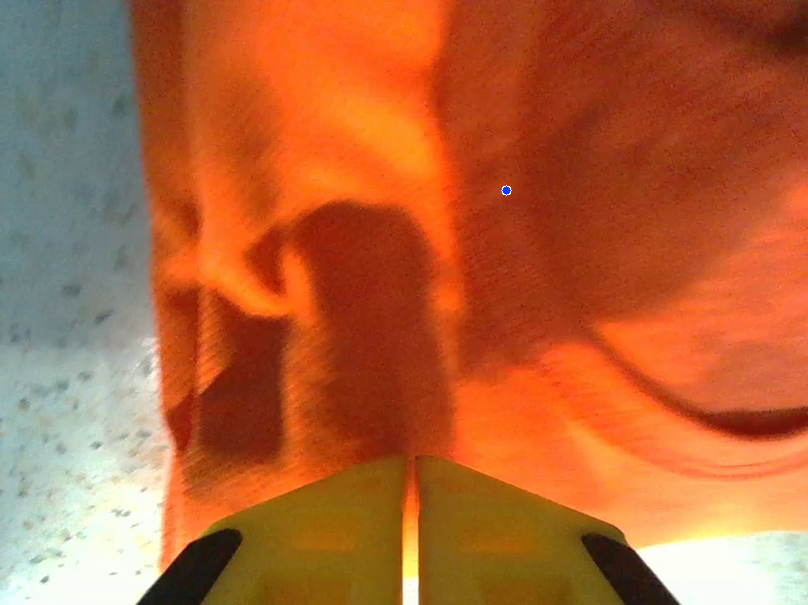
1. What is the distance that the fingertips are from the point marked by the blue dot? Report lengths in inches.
Around 2.3 inches.
